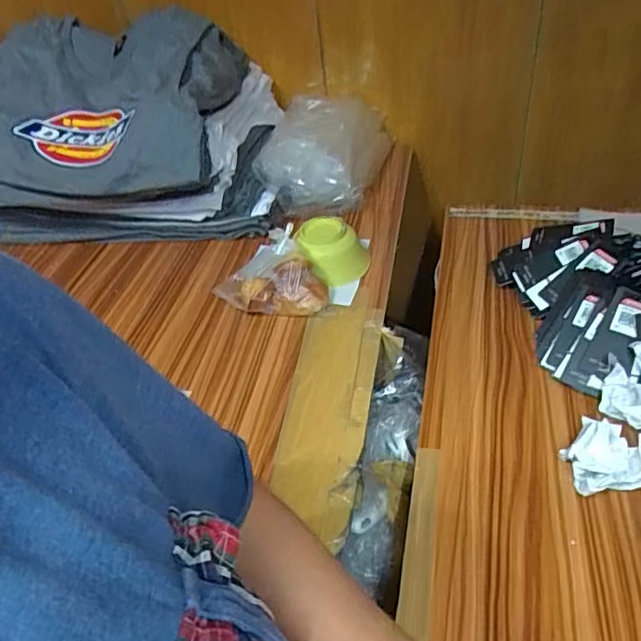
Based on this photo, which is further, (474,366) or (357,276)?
(357,276)

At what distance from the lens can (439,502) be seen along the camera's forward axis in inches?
21.94

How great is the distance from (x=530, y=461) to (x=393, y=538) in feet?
0.651

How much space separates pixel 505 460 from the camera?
1.943 ft

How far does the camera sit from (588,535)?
51.7 cm

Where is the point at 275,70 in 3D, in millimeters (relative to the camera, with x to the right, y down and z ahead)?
(-101, -567, 1250)

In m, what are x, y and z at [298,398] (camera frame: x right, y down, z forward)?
(-0.028, 0.097, 0.688)

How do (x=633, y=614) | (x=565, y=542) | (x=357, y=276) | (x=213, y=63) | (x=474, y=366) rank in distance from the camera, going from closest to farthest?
(x=633, y=614) < (x=565, y=542) < (x=474, y=366) < (x=357, y=276) < (x=213, y=63)

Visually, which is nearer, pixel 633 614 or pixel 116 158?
pixel 633 614

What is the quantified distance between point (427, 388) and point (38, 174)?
0.725 m

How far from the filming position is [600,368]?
624 millimetres

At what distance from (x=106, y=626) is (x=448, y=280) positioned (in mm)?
775

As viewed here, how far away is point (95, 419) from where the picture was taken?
0.211 metres

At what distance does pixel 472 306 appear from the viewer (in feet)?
2.605

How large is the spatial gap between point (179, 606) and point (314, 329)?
0.603m

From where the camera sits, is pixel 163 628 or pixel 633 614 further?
pixel 633 614

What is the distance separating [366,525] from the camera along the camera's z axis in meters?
0.661

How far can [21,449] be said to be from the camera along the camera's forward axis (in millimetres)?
175

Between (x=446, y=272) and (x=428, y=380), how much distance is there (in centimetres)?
23.8

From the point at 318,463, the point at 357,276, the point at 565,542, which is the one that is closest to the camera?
the point at 565,542

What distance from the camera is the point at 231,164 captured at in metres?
0.901

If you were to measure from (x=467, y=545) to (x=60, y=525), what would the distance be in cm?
44.5

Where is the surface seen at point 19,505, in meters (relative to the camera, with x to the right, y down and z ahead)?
(-0.091, 0.056, 0.166)
